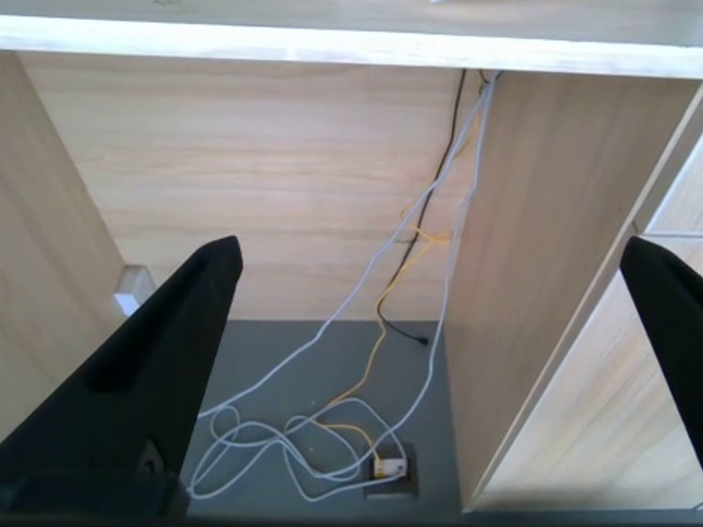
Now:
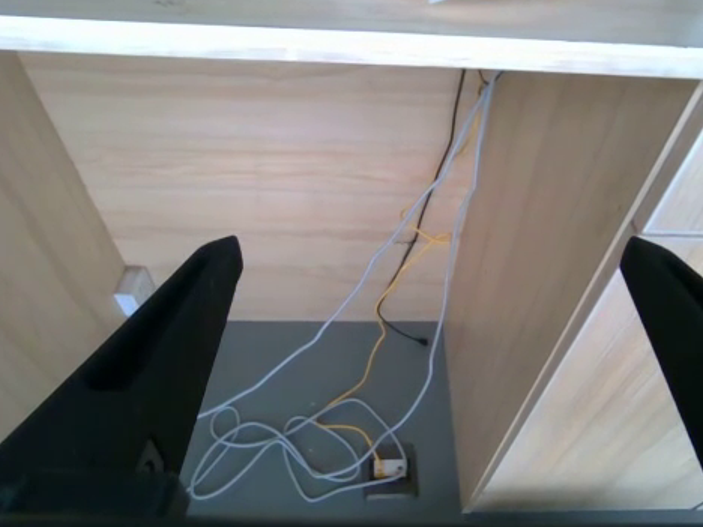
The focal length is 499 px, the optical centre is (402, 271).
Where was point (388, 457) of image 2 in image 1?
[388, 456]
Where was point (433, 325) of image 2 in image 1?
[433, 324]
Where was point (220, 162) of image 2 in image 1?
[220, 162]
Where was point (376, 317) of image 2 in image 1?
[376, 317]
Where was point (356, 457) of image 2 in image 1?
[356, 456]
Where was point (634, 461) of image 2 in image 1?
[635, 461]
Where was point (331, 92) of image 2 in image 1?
[331, 91]
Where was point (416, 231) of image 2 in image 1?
[417, 231]
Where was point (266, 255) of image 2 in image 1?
[266, 255]
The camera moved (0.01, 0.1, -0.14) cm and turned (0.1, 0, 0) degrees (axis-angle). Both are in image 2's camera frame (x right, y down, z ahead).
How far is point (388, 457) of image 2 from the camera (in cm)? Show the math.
In image 1: (388, 456)
Lens distortion: small
Corrected for the turn = (388, 456) rotated by (-0.1, 0, 0) degrees = (388, 457)
Disparity in x = 388 − 388 = 0 px, too small to triangulate
Estimated depth ≈ 115.4 cm
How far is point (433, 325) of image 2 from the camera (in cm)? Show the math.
In image 1: (433, 324)
Lens distortion: small
Corrected for the turn = (433, 324) rotated by (-0.1, 0, 0) degrees = (433, 325)
Disparity in x = 433 − 433 = 0 px, too small to triangulate
Estimated depth ≈ 136.9 cm
